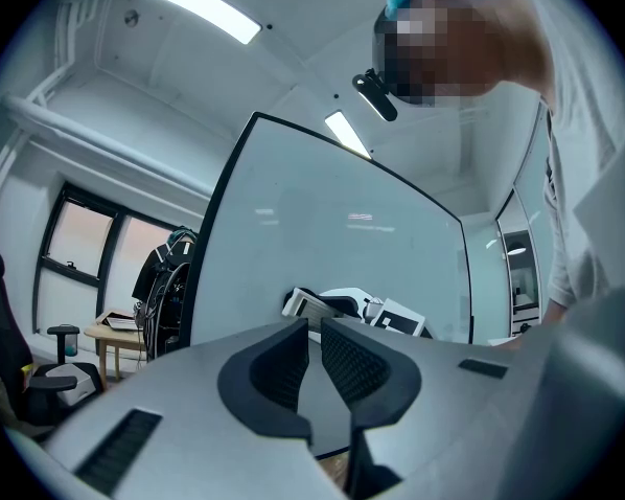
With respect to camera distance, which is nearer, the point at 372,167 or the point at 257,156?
the point at 257,156

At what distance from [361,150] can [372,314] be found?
186.9 centimetres

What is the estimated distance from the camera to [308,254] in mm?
330

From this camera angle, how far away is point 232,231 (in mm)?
276

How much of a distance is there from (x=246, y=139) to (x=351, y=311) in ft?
1.436

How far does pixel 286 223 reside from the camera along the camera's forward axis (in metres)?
0.324

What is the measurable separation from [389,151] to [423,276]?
2.335 meters

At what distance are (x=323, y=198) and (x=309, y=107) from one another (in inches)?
74.90

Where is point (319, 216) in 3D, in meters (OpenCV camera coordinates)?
(0.016, -0.079, 0.359)

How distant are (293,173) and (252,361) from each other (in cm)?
37.6

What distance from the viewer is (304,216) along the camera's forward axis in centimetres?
34.3

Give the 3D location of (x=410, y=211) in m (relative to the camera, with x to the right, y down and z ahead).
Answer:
(0.360, -0.139, 0.516)

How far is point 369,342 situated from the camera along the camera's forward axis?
73 mm

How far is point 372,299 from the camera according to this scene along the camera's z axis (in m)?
0.241

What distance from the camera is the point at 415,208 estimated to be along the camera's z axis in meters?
0.537

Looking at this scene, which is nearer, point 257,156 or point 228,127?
point 257,156

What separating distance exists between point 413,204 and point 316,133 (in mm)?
439

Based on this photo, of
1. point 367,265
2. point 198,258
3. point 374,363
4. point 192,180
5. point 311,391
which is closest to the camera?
point 374,363

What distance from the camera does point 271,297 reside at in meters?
0.282

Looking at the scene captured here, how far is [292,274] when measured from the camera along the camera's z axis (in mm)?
307

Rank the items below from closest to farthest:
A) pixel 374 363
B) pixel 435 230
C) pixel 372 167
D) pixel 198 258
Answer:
1. pixel 374 363
2. pixel 198 258
3. pixel 372 167
4. pixel 435 230

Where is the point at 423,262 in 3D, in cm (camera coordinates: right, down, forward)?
(39.5, 4.5, 49.3)

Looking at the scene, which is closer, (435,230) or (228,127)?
(435,230)
